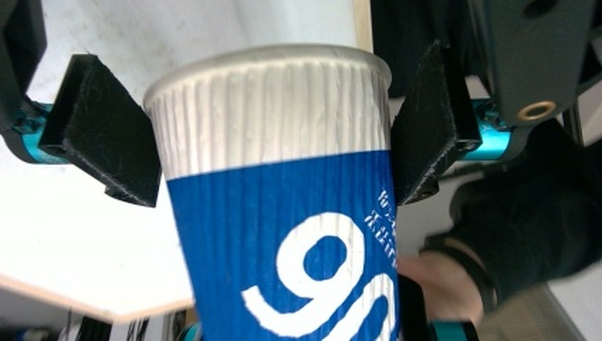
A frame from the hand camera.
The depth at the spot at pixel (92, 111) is 8 centimeters.
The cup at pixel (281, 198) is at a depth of 7 centimeters.
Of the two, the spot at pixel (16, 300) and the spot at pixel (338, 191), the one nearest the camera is the spot at pixel (338, 191).
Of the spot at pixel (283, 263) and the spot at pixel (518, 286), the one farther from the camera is the spot at pixel (518, 286).
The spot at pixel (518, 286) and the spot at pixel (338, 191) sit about 26 centimeters from each other.
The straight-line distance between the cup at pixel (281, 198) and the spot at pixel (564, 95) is 6 centimeters.
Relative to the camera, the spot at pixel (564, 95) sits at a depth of 6 centimeters.
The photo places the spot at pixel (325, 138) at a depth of 7 centimeters.
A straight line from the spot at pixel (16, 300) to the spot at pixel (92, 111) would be 270 centimeters long.
